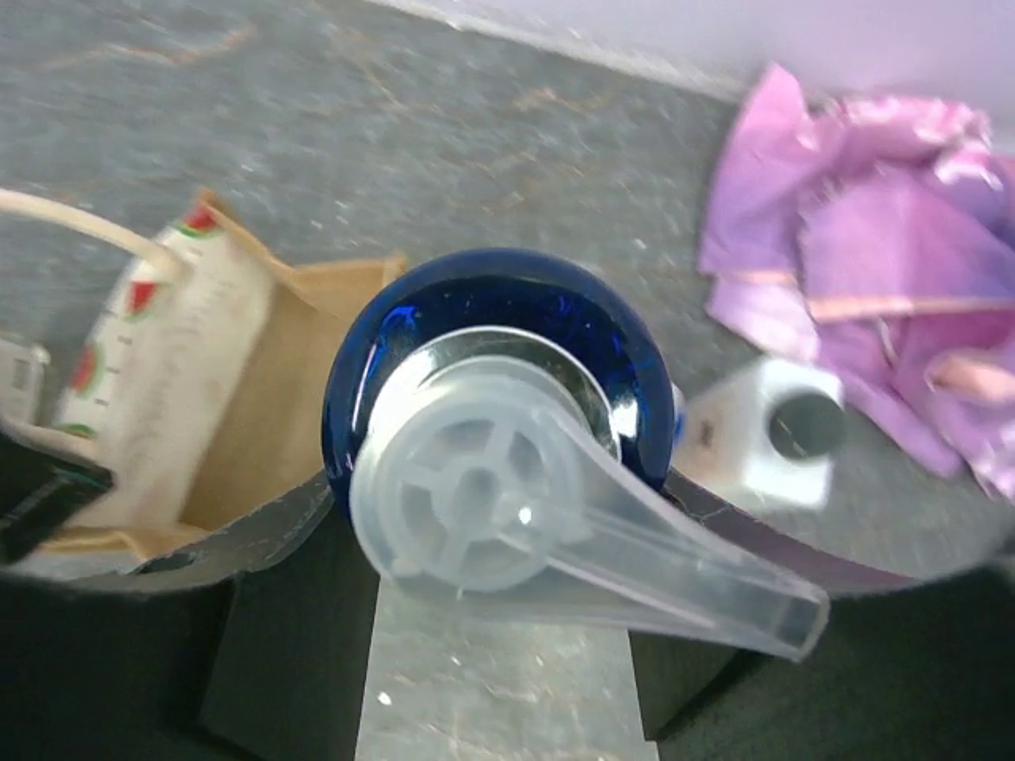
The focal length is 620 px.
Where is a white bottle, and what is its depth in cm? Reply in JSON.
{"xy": [766, 428], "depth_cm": 31.7}
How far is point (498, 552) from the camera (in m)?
0.080
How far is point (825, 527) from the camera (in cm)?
47.2
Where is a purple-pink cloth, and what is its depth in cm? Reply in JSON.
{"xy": [858, 241], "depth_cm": 46.7}
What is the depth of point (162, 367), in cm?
38.6
